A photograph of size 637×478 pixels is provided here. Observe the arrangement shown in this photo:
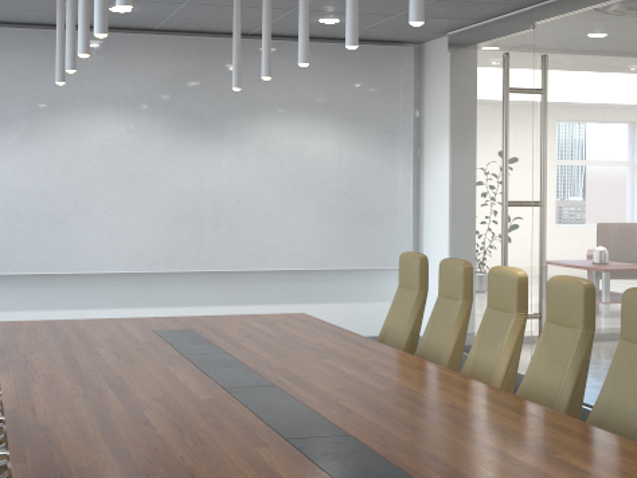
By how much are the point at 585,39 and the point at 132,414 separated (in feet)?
19.3

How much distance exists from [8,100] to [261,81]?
8.50 ft

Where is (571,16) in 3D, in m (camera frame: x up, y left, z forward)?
(1.86, -2.12, 9.85)

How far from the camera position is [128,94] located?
1236 cm

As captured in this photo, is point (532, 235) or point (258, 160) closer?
point (532, 235)

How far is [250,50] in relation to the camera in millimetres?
12681

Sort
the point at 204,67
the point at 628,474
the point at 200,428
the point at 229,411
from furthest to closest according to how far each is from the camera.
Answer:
the point at 204,67
the point at 229,411
the point at 200,428
the point at 628,474

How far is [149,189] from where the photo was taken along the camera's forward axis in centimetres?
1246

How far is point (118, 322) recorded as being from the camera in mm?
8583

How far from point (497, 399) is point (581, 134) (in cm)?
471

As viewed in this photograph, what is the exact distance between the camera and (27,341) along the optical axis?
7545 mm

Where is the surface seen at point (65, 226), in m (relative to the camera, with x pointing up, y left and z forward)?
(0.13, 2.56, 12.24)

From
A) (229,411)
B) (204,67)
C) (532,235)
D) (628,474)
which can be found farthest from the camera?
(204,67)

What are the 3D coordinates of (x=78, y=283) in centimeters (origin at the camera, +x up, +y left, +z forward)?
(-46, 248, 1251)

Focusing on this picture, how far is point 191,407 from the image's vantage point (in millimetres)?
5310

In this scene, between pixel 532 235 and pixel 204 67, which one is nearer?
pixel 532 235

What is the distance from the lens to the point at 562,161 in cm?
1004

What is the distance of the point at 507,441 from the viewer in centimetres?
459

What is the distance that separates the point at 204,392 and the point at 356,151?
7.62 meters

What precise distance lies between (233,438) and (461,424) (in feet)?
3.12

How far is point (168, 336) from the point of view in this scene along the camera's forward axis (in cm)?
782

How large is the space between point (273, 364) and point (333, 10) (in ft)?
17.0

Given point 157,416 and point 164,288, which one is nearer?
point 157,416
